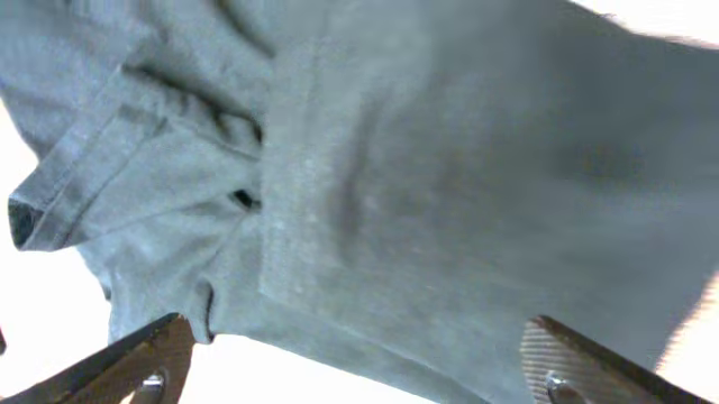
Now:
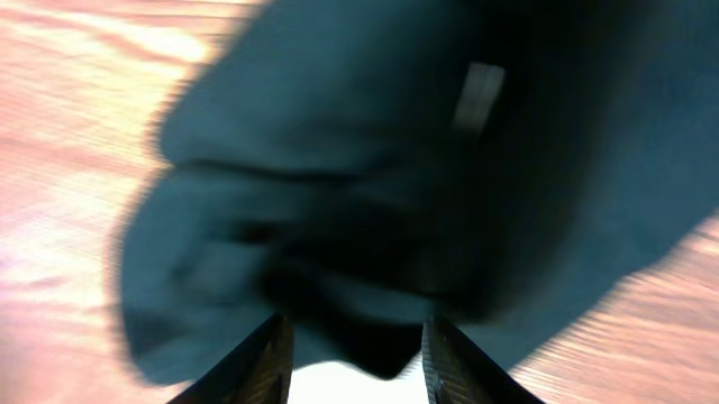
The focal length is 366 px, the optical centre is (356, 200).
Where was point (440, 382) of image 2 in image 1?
on the gripper
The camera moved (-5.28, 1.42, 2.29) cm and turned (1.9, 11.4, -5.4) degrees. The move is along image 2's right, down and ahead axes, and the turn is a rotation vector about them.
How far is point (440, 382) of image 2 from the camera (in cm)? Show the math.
In image 1: it moves with the camera, so can't triangulate
Depth by eye: about 8.0 cm
